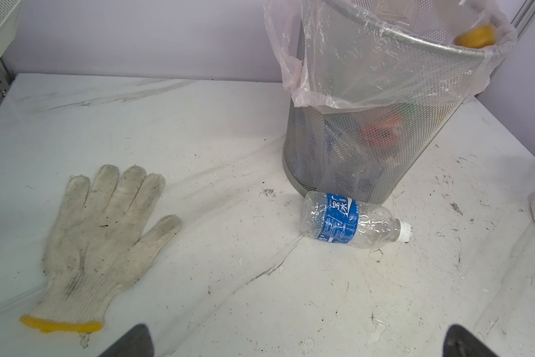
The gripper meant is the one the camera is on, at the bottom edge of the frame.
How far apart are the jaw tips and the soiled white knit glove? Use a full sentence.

The straight-line distance between the gripper tips and the soiled white knit glove is 35.4 cm.

